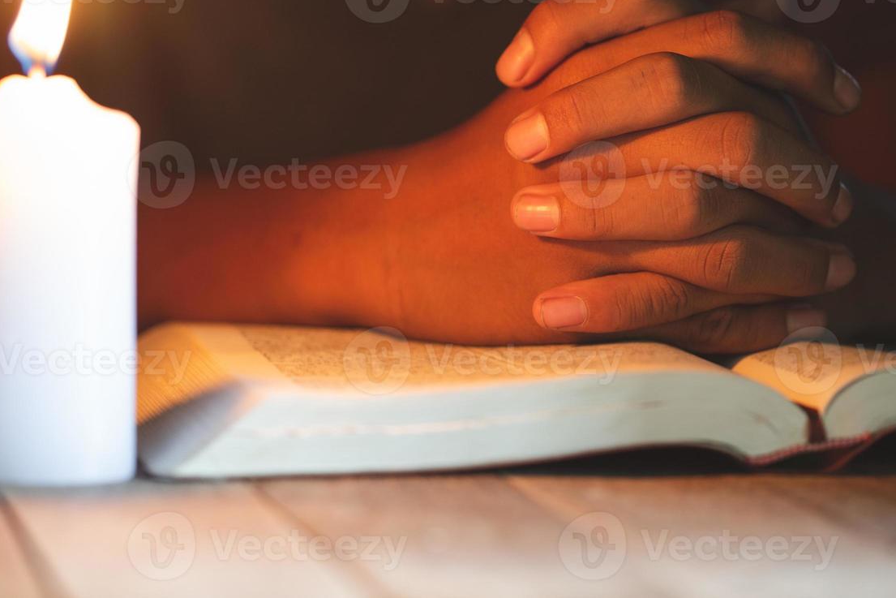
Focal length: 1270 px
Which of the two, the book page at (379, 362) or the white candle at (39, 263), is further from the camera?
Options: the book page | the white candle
the book page
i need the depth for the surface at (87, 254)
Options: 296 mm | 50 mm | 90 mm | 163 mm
296 mm
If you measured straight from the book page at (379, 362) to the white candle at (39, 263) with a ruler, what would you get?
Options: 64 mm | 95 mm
95 mm
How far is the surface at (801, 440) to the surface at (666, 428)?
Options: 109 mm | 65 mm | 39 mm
39 mm
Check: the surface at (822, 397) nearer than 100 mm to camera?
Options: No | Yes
No
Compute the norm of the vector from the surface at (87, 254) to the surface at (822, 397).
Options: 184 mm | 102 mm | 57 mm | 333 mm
184 mm
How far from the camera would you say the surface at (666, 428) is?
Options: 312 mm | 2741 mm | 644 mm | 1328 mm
312 mm
